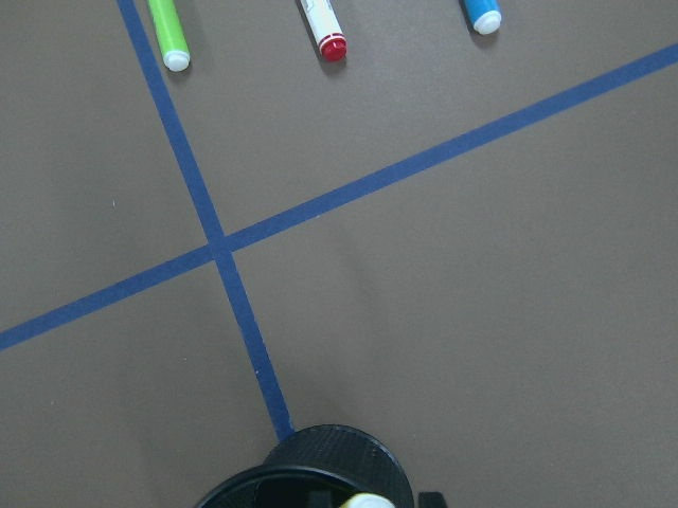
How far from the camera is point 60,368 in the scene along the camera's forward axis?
0.899ft

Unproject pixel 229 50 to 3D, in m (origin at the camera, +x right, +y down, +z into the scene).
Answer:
(-0.066, -0.123, 0.294)

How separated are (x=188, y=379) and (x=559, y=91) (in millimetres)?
255

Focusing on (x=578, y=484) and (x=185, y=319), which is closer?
(x=578, y=484)

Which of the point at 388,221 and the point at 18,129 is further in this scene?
the point at 18,129

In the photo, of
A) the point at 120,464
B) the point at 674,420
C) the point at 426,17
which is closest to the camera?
the point at 674,420

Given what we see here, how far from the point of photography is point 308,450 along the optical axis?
0.232 m

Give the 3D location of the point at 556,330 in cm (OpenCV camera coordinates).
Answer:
(11.0, 3.8, 24.9)

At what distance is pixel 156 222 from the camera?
0.924 feet

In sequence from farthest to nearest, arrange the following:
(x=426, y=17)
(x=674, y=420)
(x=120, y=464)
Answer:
(x=426, y=17) → (x=120, y=464) → (x=674, y=420)

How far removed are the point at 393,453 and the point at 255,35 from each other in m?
0.249

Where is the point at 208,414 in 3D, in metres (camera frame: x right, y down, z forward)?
(-0.069, 0.084, 0.261)

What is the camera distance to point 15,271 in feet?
0.941

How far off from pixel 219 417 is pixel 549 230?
0.654ft

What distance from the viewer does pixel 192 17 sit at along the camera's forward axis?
0.987ft

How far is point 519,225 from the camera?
0.259m

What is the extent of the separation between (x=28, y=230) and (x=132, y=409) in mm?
124

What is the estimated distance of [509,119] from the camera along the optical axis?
0.881ft

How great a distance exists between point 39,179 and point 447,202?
0.790ft

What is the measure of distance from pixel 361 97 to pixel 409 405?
171 mm

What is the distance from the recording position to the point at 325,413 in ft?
0.835

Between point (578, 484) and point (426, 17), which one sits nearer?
point (578, 484)

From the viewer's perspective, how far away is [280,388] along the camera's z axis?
25.9cm
